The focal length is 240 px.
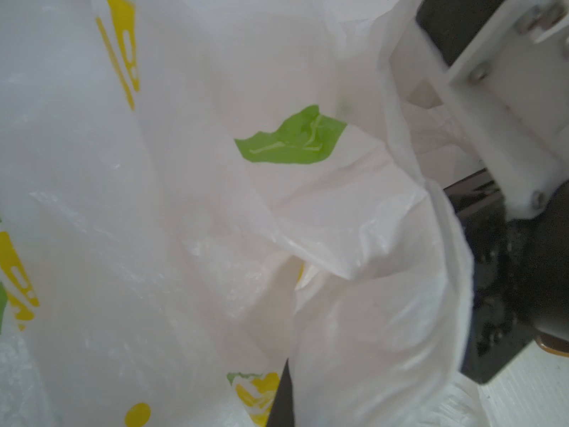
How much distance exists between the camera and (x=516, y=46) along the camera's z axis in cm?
7.8

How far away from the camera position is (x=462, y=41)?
3.39 inches

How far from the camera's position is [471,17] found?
0.082 metres

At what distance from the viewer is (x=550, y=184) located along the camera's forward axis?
7.8 cm

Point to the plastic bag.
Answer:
(147,185)

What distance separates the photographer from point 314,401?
0.214 feet

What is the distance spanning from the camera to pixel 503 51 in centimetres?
8.1

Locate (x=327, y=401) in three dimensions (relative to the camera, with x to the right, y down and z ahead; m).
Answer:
(0.013, 0.052, 0.068)

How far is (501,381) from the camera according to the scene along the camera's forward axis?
18.1cm

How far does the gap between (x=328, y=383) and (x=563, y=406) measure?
0.246m

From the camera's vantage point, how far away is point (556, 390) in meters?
0.179

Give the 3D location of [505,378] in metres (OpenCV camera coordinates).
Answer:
(0.176, 0.123, 0.182)
